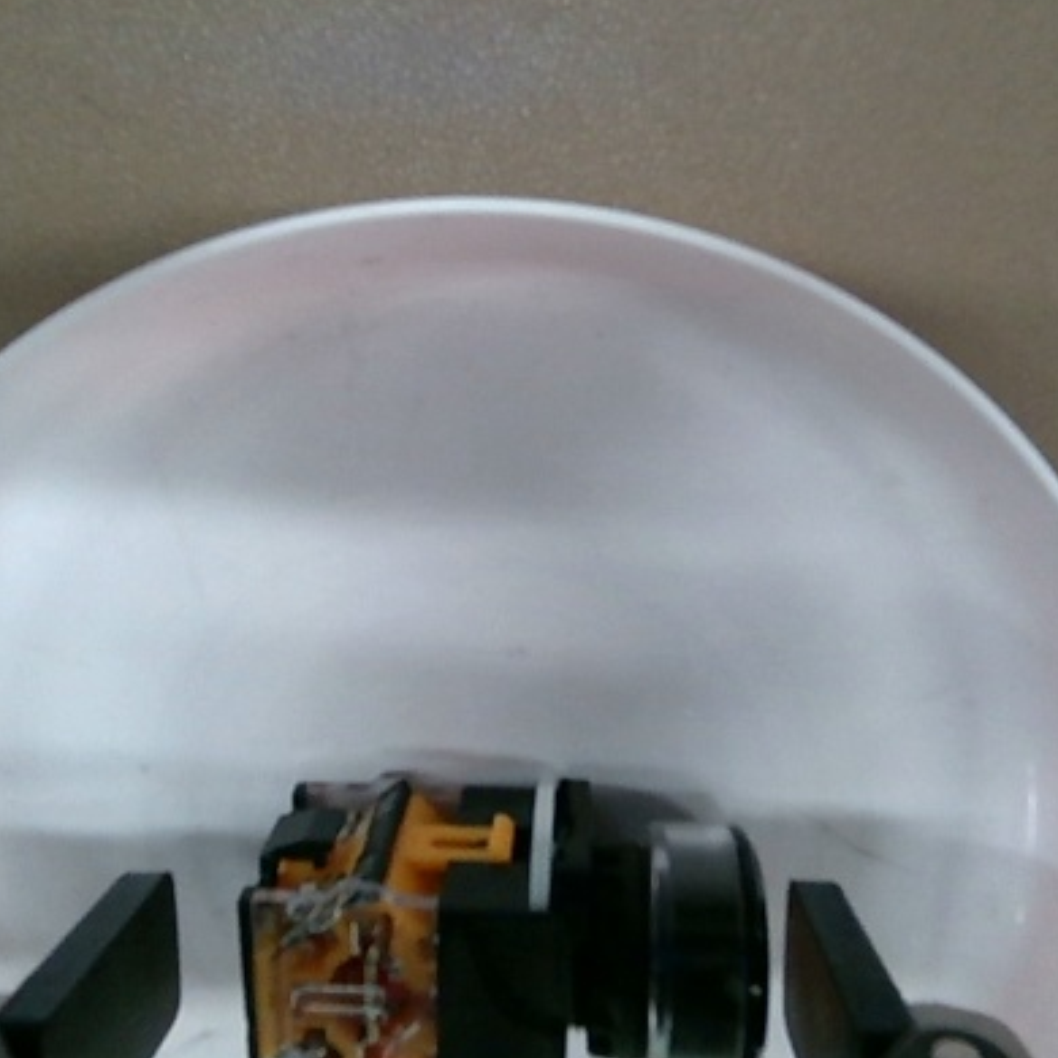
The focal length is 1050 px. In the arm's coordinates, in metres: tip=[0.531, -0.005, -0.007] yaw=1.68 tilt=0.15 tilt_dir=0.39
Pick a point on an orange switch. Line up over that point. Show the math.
Orange switch: at (503, 942)
Spot straight below the gripper: (491, 907)
Offset right in the image ≈ 0.003 m
Offset up in the image ≈ 0.014 m (measured parallel to the ground, though from here the point appears below the landing spot)
Image right, in the arm's axes = (cos(yaw), sin(yaw)) = (cos(1.68), sin(1.68)) = (-0.109, 0.994)
Image up, in the arm's axes = (-sin(yaw), cos(yaw)) = (-0.994, -0.109)
Move = offset right · image right + offset up · image up = 0.003 · (-0.109, 0.994) + 0.014 · (-0.994, -0.109) = (-0.014, 0.001) m
Target = tip + move = (0.531, -0.005) + (-0.014, 0.001) = (0.517, -0.004) m
Distance to move = √((-0.014)² + 0.001²) = 0.014 m
Lined up before moving (within 0.02 m)? 0.014 < 0.02, so yes
